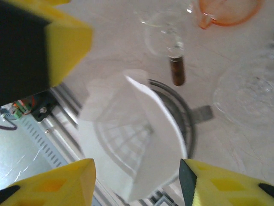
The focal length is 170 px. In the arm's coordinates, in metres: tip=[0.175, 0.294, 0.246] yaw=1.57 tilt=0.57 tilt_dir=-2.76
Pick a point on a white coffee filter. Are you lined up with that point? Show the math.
White coffee filter: at (137, 142)
Where the gripper would land: (158, 138)
Gap right in the picture ~ -0.024 m
Gap up in the picture ~ -0.003 m
Picture right, in the arm's axes = (cos(yaw), sin(yaw)) = (cos(1.57), sin(1.57)) = (0.001, 1.000)
Picture up, in the arm's axes = (-sin(yaw), cos(yaw)) = (-1.000, 0.001)
Move = gap right * picture right + gap up * picture up = -0.024 * (0.001, 1.000) + (-0.003) * (-1.000, 0.001) = (0.003, -0.024) m
Goal = tip + move = (0.175, 0.294) + (0.003, -0.024) = (0.178, 0.270) m
Distance to move = sqrt(0.003**2 + (-0.024)**2) = 0.024 m
Lined up (within 0.02 m)? 0.024 >= 0.02, so no
